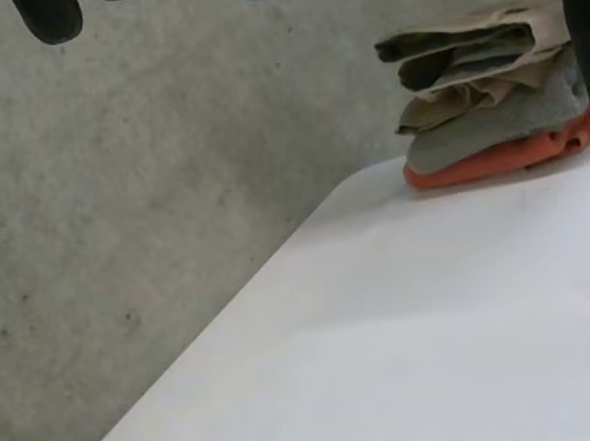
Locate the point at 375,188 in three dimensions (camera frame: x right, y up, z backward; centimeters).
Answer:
(11.2, 4.6, -87.6)

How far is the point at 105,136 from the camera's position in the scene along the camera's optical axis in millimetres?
747

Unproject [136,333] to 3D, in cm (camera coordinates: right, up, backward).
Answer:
(-18.0, -12.8, -73.3)

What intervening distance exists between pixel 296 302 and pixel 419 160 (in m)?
0.206

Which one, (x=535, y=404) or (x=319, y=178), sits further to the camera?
(x=319, y=178)

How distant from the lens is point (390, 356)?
50.3 cm

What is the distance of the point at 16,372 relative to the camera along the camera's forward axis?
64.0 cm

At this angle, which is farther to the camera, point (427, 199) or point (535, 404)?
point (427, 199)

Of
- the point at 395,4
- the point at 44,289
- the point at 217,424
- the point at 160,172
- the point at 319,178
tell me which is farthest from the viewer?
the point at 395,4

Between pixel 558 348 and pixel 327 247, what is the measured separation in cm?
40.4

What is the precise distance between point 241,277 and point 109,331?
198 millimetres

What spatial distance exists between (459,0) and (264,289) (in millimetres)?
940

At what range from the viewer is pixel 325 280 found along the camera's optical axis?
70.0 centimetres

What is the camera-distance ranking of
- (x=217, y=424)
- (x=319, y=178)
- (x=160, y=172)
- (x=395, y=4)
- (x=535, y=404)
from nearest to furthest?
(x=535, y=404), (x=217, y=424), (x=160, y=172), (x=319, y=178), (x=395, y=4)

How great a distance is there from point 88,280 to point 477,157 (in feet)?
1.446

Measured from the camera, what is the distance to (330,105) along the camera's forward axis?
1.031 meters

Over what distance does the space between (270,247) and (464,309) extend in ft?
1.399

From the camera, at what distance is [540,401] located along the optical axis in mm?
378

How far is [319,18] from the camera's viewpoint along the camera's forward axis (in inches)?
41.40

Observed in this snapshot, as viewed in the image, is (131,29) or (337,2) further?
(337,2)

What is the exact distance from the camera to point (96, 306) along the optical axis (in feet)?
2.319

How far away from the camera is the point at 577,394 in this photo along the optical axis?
1.202 ft

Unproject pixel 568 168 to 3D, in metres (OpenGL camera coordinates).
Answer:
(0.261, 0.050, -0.600)
